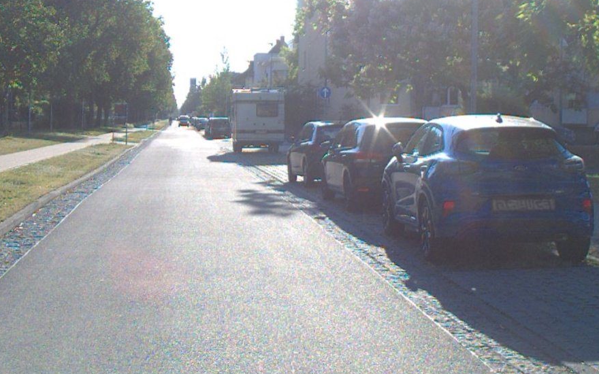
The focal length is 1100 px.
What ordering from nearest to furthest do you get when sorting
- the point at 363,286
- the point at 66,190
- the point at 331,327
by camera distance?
1. the point at 331,327
2. the point at 363,286
3. the point at 66,190

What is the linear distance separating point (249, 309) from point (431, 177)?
401 centimetres

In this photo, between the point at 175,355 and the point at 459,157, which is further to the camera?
the point at 459,157

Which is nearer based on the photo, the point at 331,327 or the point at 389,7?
the point at 331,327

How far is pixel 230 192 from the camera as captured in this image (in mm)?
22484

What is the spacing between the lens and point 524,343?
8078 millimetres

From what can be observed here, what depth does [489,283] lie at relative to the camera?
10.7m

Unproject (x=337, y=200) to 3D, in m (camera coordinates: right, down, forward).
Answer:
(0.70, 0.23, 20.38)

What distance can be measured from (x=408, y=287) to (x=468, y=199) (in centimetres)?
166

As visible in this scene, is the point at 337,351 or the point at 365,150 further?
the point at 365,150

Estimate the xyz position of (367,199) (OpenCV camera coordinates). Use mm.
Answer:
(1121, 197, 18279)

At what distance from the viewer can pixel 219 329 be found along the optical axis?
804cm

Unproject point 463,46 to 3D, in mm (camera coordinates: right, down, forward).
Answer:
(4344, -3561, 29464)

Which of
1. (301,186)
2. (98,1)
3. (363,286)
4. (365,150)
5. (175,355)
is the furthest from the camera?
(98,1)

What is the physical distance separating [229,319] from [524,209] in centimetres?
446

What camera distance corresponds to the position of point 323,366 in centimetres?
703

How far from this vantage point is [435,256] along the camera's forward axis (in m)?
12.2

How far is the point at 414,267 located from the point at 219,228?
12.5 feet

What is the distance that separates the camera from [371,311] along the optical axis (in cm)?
895

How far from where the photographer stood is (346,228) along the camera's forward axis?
15.6 meters

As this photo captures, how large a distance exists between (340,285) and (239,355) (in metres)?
3.25

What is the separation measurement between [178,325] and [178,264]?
3215 mm

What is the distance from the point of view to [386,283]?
10.5m
